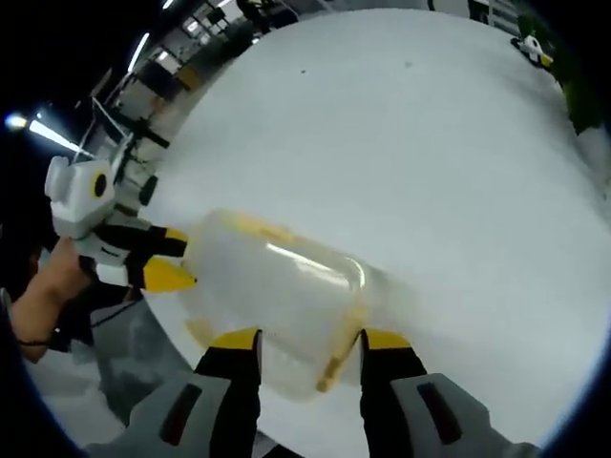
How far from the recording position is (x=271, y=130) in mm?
292

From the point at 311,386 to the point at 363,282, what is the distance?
0.124m

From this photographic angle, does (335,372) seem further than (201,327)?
No

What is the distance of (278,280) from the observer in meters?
0.215

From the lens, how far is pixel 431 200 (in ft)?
0.559

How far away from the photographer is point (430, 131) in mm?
186

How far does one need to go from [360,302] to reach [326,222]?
3.48 inches

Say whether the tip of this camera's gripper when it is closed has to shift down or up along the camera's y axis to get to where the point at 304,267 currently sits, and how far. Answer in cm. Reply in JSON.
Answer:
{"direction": "up", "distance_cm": 2.1}

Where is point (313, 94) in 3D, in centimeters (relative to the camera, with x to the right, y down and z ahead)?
(0.9, -23.5, 28.1)

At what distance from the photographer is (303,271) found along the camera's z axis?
0.677 feet

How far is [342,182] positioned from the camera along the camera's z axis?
0.705 ft

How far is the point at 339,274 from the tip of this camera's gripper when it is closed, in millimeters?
68

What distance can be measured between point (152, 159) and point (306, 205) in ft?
3.448

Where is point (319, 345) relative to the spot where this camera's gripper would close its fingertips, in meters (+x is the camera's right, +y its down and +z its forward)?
(-0.001, 0.054, 0.050)

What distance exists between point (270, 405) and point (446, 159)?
0.346 metres

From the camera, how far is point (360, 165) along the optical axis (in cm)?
21.1

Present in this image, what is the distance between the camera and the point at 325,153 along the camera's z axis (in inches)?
9.27

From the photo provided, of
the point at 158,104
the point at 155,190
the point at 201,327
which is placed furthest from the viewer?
the point at 158,104

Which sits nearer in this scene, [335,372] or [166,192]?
[335,372]

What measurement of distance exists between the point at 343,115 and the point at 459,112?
0.167m

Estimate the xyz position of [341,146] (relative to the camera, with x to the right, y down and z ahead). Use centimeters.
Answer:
(4.0, -10.8, 22.9)

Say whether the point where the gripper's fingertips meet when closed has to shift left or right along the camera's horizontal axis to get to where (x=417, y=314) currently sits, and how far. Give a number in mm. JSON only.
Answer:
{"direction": "right", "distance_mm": 85}

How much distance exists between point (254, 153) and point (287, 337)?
26.4cm

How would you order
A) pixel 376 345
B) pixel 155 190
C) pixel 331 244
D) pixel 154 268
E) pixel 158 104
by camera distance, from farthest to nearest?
pixel 158 104
pixel 155 190
pixel 331 244
pixel 154 268
pixel 376 345

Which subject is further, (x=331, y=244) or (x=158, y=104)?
(x=158, y=104)

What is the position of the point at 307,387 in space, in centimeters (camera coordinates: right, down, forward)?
(-0.1, 16.1, 16.8)

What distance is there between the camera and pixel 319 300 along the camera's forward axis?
0.191m
